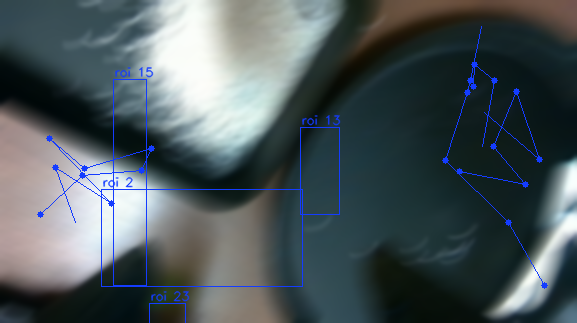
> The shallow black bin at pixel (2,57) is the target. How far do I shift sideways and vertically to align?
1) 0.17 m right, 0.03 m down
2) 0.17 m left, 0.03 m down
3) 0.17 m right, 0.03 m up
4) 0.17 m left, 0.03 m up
4) 0.17 m left, 0.03 m up
